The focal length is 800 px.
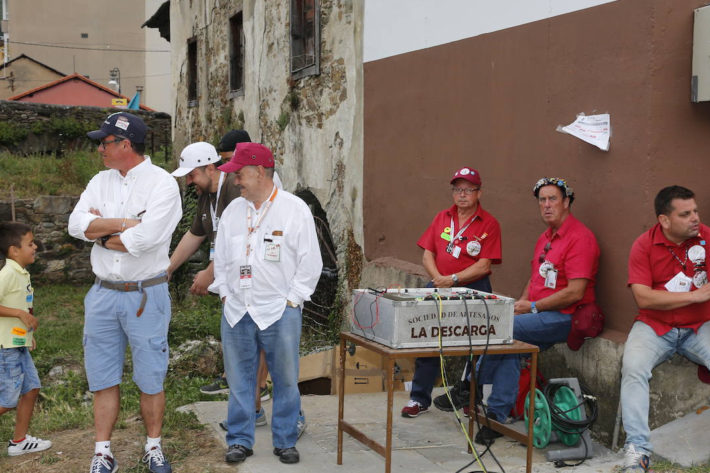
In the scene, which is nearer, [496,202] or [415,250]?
[496,202]

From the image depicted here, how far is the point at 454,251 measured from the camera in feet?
18.5

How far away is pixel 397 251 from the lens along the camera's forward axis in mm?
7723

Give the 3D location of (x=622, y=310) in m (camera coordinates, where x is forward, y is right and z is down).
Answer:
(4.85, 1.62, 0.45)

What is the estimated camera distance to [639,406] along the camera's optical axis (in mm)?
4282

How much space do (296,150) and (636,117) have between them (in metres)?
5.79

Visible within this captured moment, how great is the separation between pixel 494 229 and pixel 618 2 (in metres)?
1.67

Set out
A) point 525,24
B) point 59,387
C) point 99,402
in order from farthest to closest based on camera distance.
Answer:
point 59,387 → point 525,24 → point 99,402

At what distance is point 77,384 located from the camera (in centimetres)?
710

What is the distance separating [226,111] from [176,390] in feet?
23.5

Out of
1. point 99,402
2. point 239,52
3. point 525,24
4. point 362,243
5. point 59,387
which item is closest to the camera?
point 99,402

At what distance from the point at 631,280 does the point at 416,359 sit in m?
1.91

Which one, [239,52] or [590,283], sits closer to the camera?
[590,283]

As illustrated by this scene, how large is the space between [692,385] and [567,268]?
3.14 ft

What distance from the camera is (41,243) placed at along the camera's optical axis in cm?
1373

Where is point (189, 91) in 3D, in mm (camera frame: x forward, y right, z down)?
(15328, -3195, -2806)

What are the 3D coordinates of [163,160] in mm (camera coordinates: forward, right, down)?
(19432, -4676, -1849)

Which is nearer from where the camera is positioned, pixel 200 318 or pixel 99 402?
pixel 99 402

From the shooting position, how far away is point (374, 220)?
811 centimetres

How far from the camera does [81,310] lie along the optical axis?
11786 mm

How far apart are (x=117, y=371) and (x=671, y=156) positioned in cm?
339

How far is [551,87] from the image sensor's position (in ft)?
17.8

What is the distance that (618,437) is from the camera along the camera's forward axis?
15.5 feet
